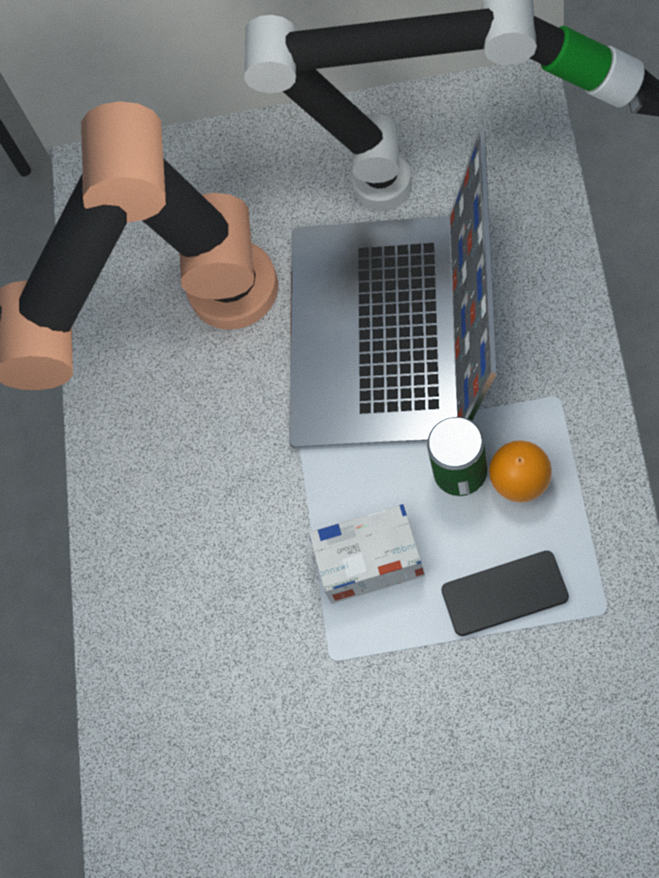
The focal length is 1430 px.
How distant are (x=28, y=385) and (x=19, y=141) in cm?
142.3

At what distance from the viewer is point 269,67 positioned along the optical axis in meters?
1.810

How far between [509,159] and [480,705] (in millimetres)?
816

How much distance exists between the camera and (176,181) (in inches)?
71.87

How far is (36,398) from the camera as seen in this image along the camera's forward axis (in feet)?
9.545

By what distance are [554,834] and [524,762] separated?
9.4cm

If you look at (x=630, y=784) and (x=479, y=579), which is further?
(x=479, y=579)

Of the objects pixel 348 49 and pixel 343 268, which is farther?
pixel 343 268

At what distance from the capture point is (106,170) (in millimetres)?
1723

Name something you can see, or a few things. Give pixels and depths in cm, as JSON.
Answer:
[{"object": "box", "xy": [366, 554], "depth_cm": 185.7}, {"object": "phone", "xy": [504, 593], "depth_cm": 186.5}]

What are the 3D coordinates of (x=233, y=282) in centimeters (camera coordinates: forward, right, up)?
(197.5, -13.2, 21.6)

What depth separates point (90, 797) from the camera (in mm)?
1854

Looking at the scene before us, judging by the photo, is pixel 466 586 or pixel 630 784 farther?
pixel 466 586

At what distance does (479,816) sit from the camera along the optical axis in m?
1.774

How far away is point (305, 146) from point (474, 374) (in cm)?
54.4

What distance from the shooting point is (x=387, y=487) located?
195.3 centimetres

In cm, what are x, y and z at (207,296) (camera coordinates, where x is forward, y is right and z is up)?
(200.4, -17.1, 20.0)

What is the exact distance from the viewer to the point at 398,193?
209.1cm
